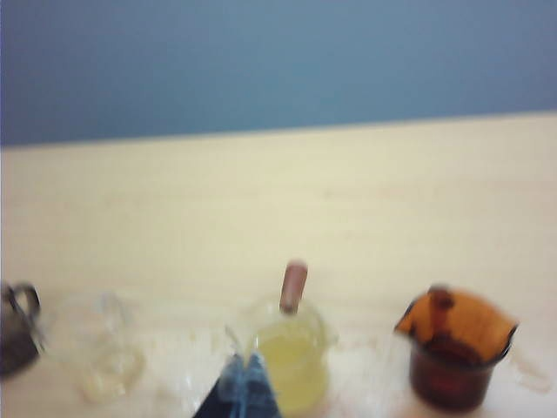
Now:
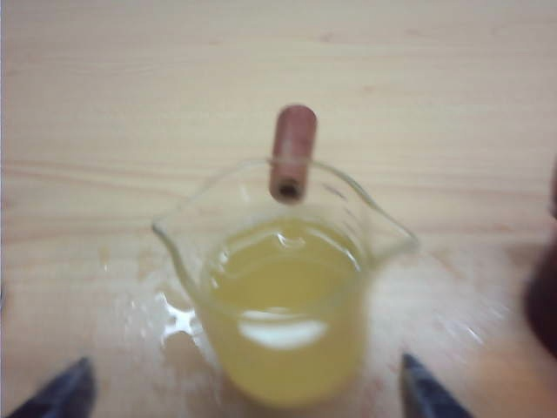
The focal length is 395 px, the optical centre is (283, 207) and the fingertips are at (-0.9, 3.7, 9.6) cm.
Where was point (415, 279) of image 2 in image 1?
[356, 355]
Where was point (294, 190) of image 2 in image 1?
[292, 309]
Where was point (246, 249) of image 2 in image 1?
[269, 339]
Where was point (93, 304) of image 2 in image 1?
[189, 366]
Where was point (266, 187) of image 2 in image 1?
[279, 304]
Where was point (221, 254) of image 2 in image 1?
[256, 341]
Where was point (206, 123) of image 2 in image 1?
[246, 257]
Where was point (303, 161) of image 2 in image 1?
[296, 297]
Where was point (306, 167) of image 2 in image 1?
[296, 300]
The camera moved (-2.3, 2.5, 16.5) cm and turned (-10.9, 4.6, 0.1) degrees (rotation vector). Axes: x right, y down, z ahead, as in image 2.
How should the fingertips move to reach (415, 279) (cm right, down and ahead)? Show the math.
Match in image 1: (356, 355)
Lens distortion: small
With the camera's turn undone = (356, 355) rotated by (10.9, -4.6, -0.1) degrees = (321, 273)
Shift in x = 321 - 415 = -94 px
Pixels from centre = 321 - 283 = 38 px
Depth = (focal length × move right - pixels from centre × move ahead) / shift = (395 × (-2.3) - 38 × 16.5) / (-94) = (-908.5 - 627) / (-94) = -1535.5 / (-94) = 16.3 cm
Right of the camera = (x - centre x) × depth / focal length = (415 - 283) × 16.3 / 395 = 5.4 cm
Down from the camera = (y - centre y) × depth / focal length = (279 - 207) × 16.3 / 395 = 3.0 cm
From the fingertips = (right, down, depth) - fingertips = (5.4, 3.0, 16.3) - (-0.9, 3.7, 9.6) = (6.3, -0.7, 6.7) cm
Is that point where the fingertips would close? no
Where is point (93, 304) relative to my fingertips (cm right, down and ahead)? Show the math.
Match in image 1: (189, 366)
Lens distortion: small
With the camera's turn undone = (189, 366) rotated by (10.9, -4.6, -0.1) degrees = (161, 287)
Shift in x = 161 - 93 = 68 px
Pixels from centre = 161 - 283 = -122 px
Depth = (focal length × move right - pixels from centre × move ahead) / shift = (395 × (-2.3) - (-122) × 16.5) / 68 = (-908.5 - (-2013)) / 68 = 1104.5 / 68 = 16.2 cm
Right of the camera = (x - centre x) × depth / focal length = (93 - 283) × 16.2 / 395 = -7.8 cm
Down from the camera = (y - centre y) × depth / focal length = (304 - 207) × 16.2 / 395 = 4.0 cm
From the fingertips = (right, down, depth) - fingertips = (-7.8, 4.0, 16.2) - (-0.9, 3.7, 9.6) = (-6.9, 0.3, 6.6) cm
Is that point where the fingertips would close? no
